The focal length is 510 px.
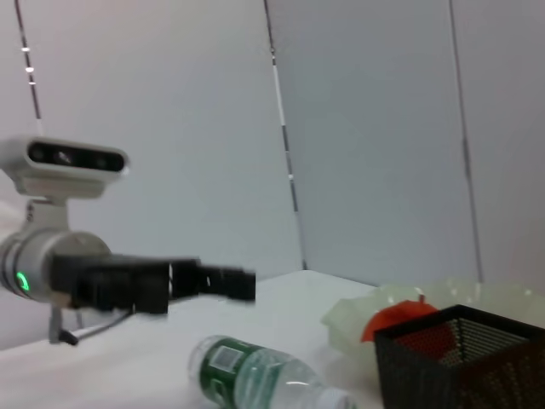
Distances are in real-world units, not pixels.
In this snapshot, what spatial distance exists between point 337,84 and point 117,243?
1.414 ft

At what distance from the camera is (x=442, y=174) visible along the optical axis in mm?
644

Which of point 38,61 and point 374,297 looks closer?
point 374,297

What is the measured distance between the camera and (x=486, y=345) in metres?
0.33

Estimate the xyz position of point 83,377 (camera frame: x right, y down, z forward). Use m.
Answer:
(-0.228, 0.200, 0.609)

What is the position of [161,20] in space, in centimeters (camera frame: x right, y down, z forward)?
(-19.1, -30.4, 85.0)

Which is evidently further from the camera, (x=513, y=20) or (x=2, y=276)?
(x=513, y=20)

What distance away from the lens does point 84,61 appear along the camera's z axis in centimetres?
80.4

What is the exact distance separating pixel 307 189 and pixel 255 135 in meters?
0.14

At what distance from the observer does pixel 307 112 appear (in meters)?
0.87

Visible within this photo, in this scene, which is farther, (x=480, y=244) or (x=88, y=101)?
(x=88, y=101)

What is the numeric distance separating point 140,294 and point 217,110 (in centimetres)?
59.8

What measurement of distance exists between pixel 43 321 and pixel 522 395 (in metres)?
0.73

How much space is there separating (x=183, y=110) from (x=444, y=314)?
0.64 meters

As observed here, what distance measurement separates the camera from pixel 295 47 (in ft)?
2.86

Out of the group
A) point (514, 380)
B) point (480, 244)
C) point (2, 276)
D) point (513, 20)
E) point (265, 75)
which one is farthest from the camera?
point (265, 75)

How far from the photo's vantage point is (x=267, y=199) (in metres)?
0.94

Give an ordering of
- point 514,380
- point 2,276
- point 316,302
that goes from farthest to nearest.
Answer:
point 316,302 > point 2,276 > point 514,380

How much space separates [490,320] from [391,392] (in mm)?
77

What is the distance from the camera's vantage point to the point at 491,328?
323 mm

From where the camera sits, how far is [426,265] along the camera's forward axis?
2.296ft

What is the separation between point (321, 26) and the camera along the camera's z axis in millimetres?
799

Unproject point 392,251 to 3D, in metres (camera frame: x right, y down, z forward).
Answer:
(0.167, 0.067, 0.753)
